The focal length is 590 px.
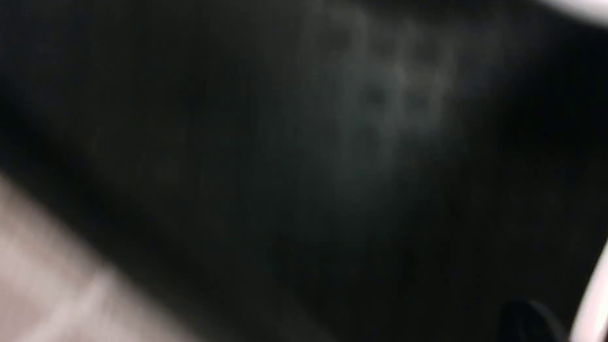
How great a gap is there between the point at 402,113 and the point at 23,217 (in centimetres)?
8.0

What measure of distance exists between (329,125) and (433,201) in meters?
0.033

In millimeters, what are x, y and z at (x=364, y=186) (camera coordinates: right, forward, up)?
(14, 136, -4)

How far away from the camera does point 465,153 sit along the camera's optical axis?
14.0 centimetres

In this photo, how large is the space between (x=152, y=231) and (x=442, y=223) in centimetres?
6.8

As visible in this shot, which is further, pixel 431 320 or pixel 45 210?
pixel 431 320

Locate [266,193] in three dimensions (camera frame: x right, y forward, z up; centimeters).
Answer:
(-0.8, 13.0, -0.5)

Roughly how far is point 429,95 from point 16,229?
0.089 metres

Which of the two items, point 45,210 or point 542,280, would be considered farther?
point 542,280

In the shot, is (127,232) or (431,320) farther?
(431,320)

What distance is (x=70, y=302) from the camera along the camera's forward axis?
12.5 cm

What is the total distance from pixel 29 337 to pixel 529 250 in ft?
0.389

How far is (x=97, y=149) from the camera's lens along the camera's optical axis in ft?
0.389

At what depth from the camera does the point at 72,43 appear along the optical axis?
0.114 metres

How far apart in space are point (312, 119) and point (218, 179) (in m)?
0.024

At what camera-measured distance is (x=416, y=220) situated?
141 mm

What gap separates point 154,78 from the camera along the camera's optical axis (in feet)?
0.389

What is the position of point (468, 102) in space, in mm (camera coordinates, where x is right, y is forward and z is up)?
(38, 137, 16)

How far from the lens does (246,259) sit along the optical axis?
0.133 m

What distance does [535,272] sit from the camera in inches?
6.05

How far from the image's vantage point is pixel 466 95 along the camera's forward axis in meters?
0.136
